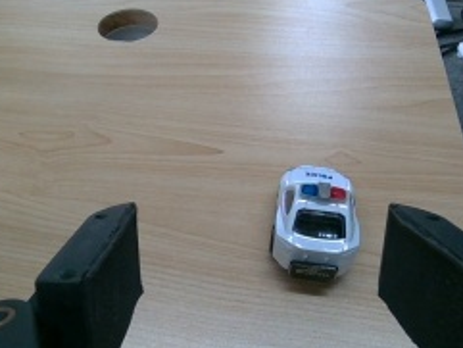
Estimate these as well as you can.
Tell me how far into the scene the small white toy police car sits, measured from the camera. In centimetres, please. 19.5 centimeters
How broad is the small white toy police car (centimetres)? 3.8 centimeters
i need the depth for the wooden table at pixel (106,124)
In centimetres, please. 27.7 centimeters
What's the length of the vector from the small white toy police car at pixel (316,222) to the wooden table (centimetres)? 15.9 centimeters
